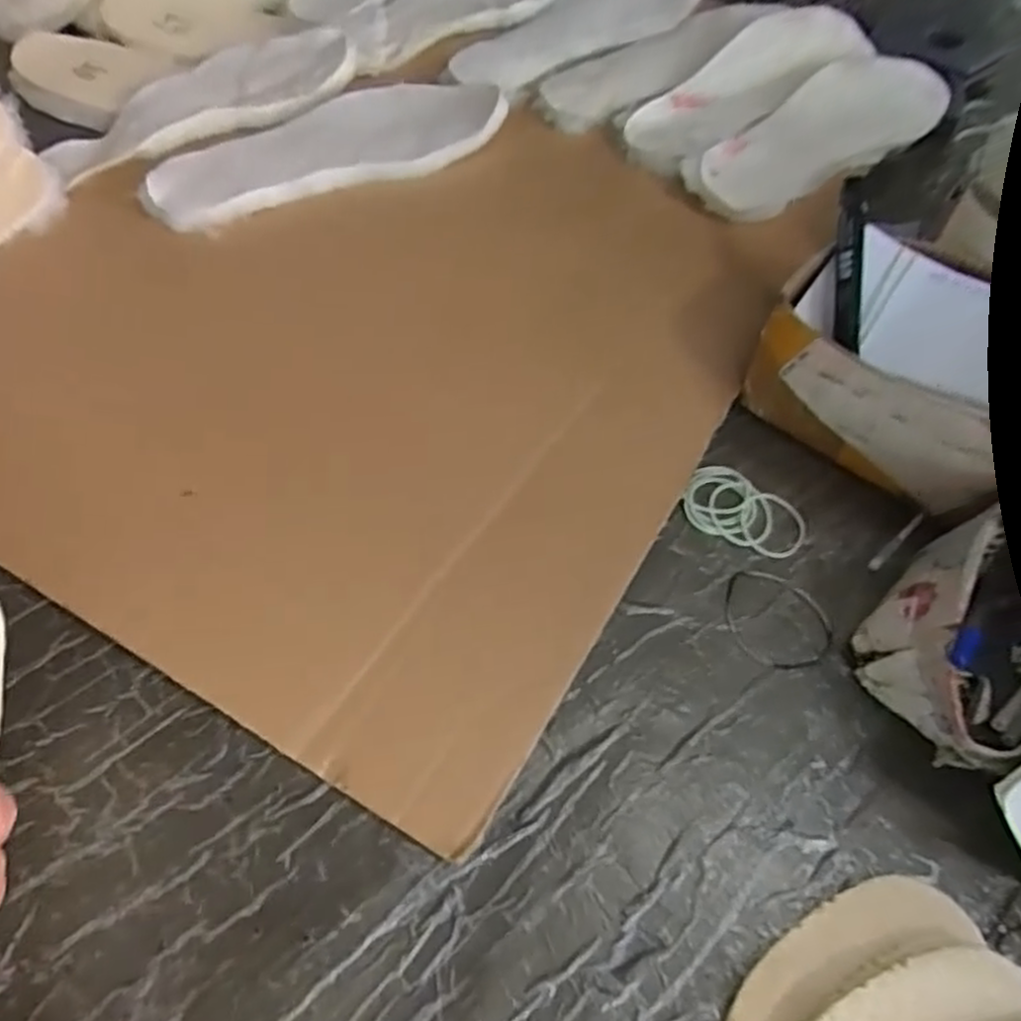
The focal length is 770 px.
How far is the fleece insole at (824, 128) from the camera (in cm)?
63.1
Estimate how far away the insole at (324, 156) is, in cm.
60.9
